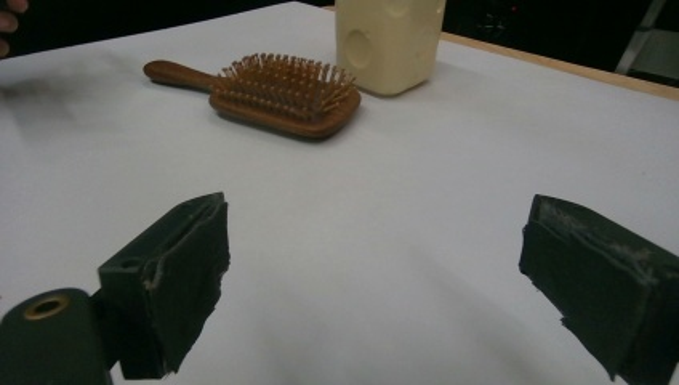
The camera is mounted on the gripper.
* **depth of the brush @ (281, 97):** 28.0 centimetres.
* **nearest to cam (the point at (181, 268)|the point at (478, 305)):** The point at (181, 268).
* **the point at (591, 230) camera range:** 7.0 centimetres.
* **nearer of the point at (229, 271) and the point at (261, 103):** The point at (229, 271).
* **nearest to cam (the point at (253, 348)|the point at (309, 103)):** The point at (253, 348).
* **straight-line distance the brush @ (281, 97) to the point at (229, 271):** 15.3 centimetres.
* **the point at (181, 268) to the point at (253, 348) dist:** 9.8 centimetres.
